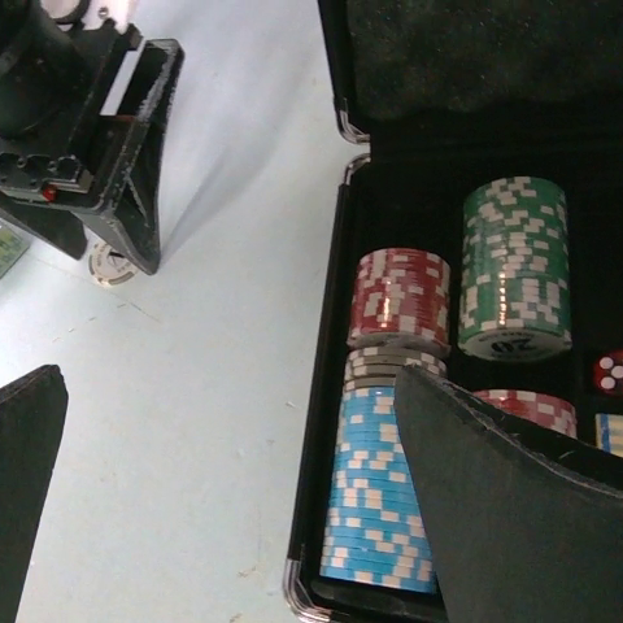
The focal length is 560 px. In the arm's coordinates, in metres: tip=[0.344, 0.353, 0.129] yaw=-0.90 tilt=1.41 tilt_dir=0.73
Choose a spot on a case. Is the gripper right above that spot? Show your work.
Case: pixel (601, 96)
Spot straight below the gripper: (306, 458)
Offset right in the image ≈ 0.142 m
Offset up in the image ≈ 0.135 m
Image right, in the arm's axes = (cos(yaw), sin(yaw)) = (cos(-0.90), sin(-0.90)) = (0.622, -0.783)
Image up, in the arm's axes = (-sin(yaw), cos(yaw)) = (0.783, 0.622)
Move = offset right × image right + offset up × image up = 0.142 × (0.622, -0.783) + 0.135 × (0.783, 0.622) = (0.194, -0.027) m
New position = tip + move = (0.344, 0.353) + (0.194, -0.027) = (0.538, 0.326) m
Length of the move = √(0.194² + (-0.027)²) = 0.196 m
Lined up (within 0.02 m)? 0.196 ≥ 0.02, so no
